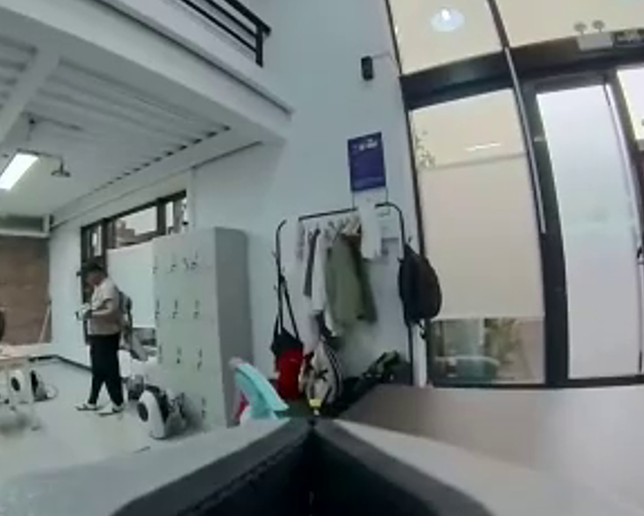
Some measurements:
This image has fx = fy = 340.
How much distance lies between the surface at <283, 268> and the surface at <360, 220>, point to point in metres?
Just about 0.73 m.
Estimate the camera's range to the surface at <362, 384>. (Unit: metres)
It's 2.24 m away.
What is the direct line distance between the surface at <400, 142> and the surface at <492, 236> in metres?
Just about 0.99 m.
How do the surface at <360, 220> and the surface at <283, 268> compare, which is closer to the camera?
That's the surface at <360, 220>.
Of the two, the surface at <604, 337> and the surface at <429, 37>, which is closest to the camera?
The surface at <604, 337> sits closer.
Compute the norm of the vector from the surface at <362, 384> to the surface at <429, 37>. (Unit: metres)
2.89 m
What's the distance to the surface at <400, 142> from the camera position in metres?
I'd say 2.48 m.
